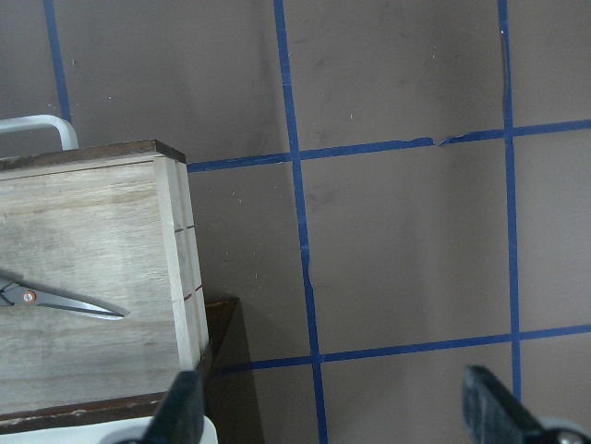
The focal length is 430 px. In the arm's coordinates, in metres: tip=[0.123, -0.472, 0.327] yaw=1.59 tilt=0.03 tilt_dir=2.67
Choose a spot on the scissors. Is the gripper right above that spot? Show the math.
Scissors: at (15, 293)
Going straight down, the gripper lands at: (306, 252)
Gap right in the image ≈ -0.250 m
Gap up in the image ≈ -0.009 m
Image right, in the arm's axes = (cos(yaw), sin(yaw)) = (cos(1.59), sin(1.59)) = (-0.019, 1.000)
Image up, in the arm's axes = (-sin(yaw), cos(yaw)) = (-1.000, -0.019)
Move = gap right × image right + gap up × image up = -0.250 × (-0.019, 1.000) + (-0.009) × (-1.000, -0.019) = (0.014, -0.250) m
Goal = tip + move = (0.123, -0.472) + (0.014, -0.250) = (0.137, -0.722) m
Length of the move = √(0.014² + (-0.250)²) = 0.250 m
Lined up (within 0.02 m)? 0.250 ≥ 0.02, so no
